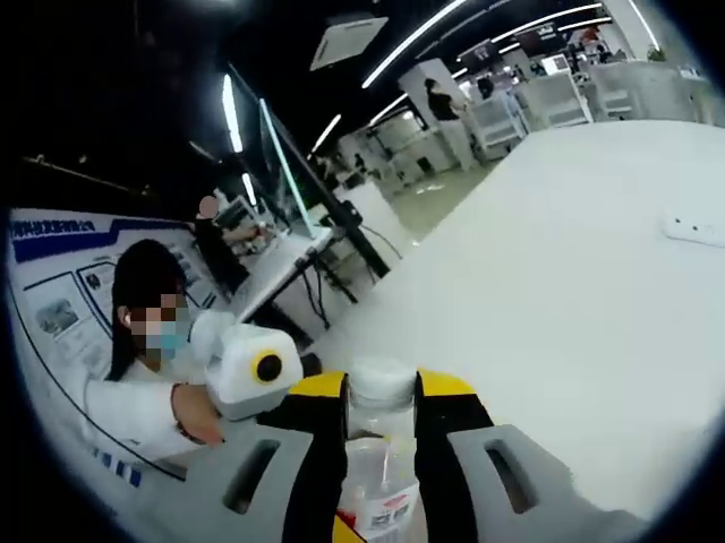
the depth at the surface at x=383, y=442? 188 mm
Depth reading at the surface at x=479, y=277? 310 mm
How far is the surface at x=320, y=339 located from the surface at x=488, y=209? 416 mm
